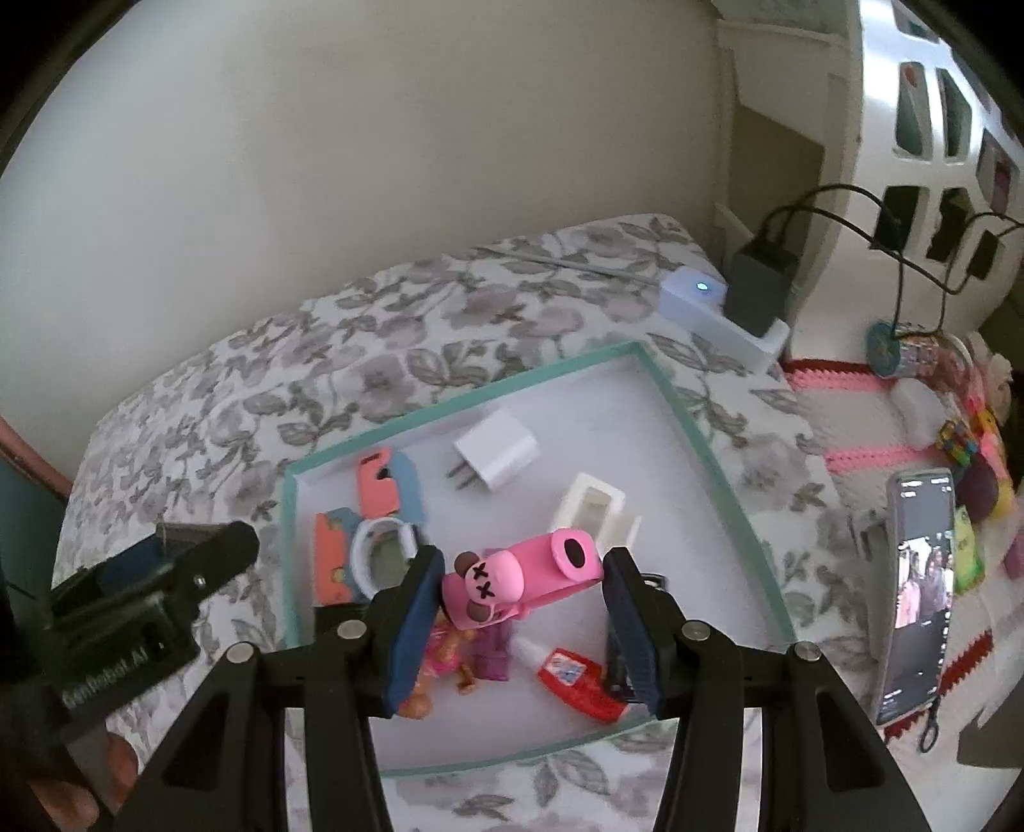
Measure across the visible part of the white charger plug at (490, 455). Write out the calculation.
Actual size ~ 4.2 cm
Opposite edges: (469, 430), (511, 479)
Apparent size = sqrt((511 - 469)**2 + (479 - 430)**2) = 65 px
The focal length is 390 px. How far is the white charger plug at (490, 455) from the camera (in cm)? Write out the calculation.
Depth = focal length * actual size / apparent size = 390 * 4.2 / 65 = 25.2 cm
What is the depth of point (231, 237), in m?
0.382
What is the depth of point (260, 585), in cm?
26.1
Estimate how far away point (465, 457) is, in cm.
25.3
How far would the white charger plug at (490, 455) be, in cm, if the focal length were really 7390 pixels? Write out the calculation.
Depth = focal length * actual size / apparent size = 7390 * 4.2 / 65 = 477.5 cm
